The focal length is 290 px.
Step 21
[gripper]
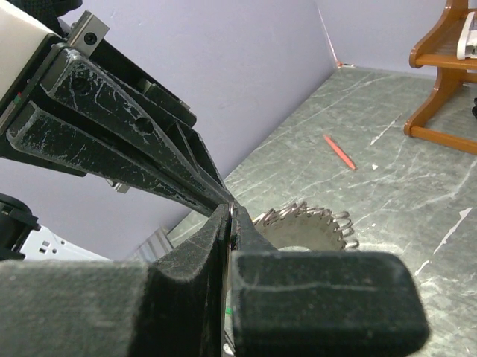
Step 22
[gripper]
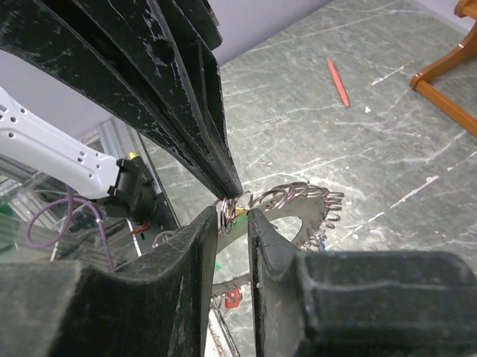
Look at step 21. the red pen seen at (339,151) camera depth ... 66.5 cm
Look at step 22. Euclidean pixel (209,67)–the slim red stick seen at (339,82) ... 53.3 cm
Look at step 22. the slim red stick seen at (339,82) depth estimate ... 62.4 cm
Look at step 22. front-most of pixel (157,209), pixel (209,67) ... pixel (209,67)
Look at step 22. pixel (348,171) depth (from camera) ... 53.4 cm
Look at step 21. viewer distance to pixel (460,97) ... 59.7 cm
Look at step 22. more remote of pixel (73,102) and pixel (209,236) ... pixel (73,102)
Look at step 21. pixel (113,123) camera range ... 13.8 cm
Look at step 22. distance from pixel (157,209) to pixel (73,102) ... 33.7 cm
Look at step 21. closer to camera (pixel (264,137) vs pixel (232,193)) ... pixel (232,193)
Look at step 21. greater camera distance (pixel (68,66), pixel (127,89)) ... pixel (127,89)
